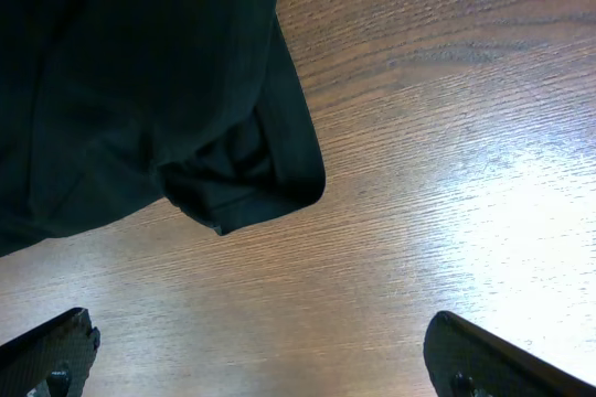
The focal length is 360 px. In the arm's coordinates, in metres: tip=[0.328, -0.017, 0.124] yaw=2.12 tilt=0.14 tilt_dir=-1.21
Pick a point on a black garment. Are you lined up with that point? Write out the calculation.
Black garment: pixel (99, 105)
Where the gripper would land: (289, 174)
Offset right in the picture ≈ -0.112 m
Offset up in the picture ≈ 0.038 m
Picture right, in the arm's axes = (cos(yaw), sin(yaw)) = (cos(2.12), sin(2.12)) = (-0.522, 0.853)
Picture up, in the arm's axes = (-sin(yaw), cos(yaw)) = (-0.853, -0.522)
Move = offset right × picture right + offset up × picture up = -0.112 × (-0.522, 0.853) + 0.038 × (-0.853, -0.522) = (0.026, -0.115) m
New position = tip + move = (0.328, -0.017) + (0.026, -0.115) = (0.354, -0.132) m
Distance to move = √(0.026² + (-0.115)²) = 0.118 m
Lined up (within 0.02 m)? 0.118 ≥ 0.02, so no
